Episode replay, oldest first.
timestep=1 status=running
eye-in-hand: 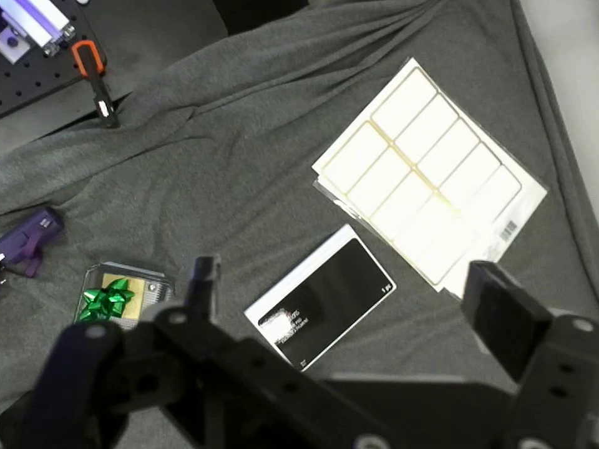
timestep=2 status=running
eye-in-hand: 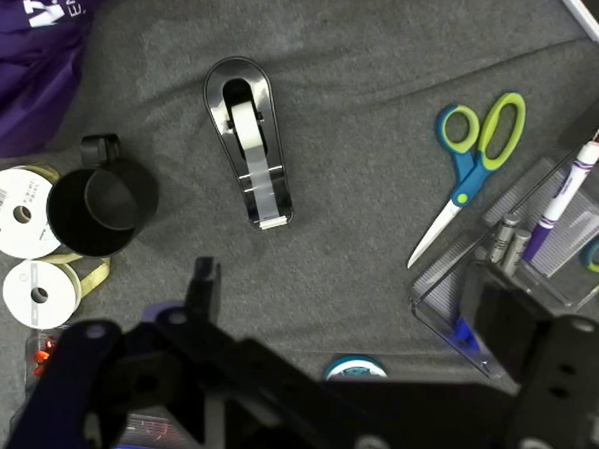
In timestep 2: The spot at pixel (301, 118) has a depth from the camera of 49 centimetres.
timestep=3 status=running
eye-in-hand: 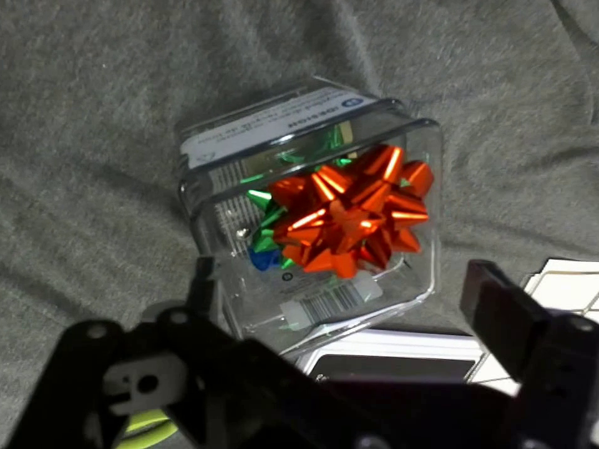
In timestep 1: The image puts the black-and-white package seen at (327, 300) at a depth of 67 centimetres.
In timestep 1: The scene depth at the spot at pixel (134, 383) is 11 centimetres.
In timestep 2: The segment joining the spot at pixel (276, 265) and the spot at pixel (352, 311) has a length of 11 centimetres.
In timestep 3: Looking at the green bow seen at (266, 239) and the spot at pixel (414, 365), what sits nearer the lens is the green bow seen at (266, 239).
